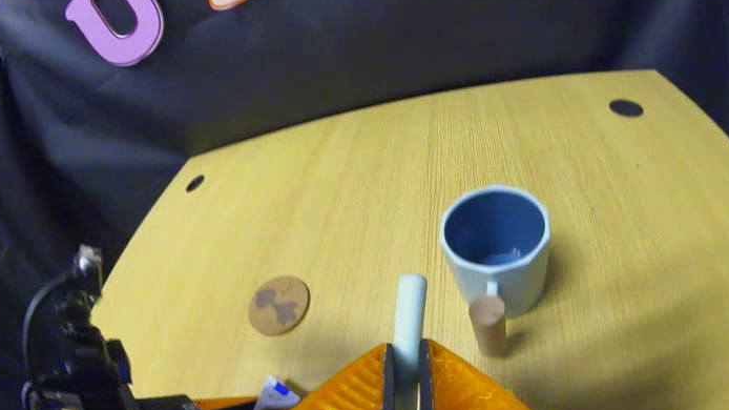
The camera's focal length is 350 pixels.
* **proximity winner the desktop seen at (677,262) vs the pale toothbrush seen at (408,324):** The pale toothbrush.
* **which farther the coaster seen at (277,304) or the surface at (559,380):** The coaster seen at (277,304).
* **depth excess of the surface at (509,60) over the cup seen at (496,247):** 0.219 m.
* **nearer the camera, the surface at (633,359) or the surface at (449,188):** The surface at (633,359).
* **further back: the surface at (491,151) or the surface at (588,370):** The surface at (491,151).
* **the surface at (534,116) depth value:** 0.465 m.
